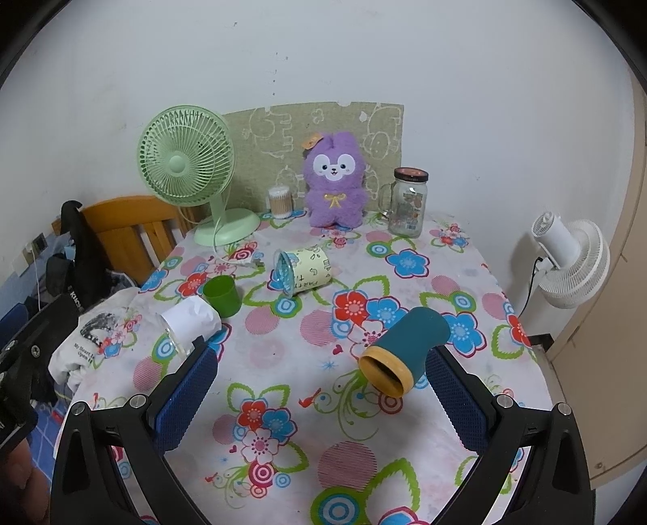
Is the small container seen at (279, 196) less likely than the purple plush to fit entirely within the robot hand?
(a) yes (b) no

b

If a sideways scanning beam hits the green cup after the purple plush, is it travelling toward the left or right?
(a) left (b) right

a

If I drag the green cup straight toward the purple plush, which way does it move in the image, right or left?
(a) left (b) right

b

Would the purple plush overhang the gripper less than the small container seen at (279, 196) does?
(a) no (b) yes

a

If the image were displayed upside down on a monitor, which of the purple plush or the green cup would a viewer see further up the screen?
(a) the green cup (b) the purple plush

a

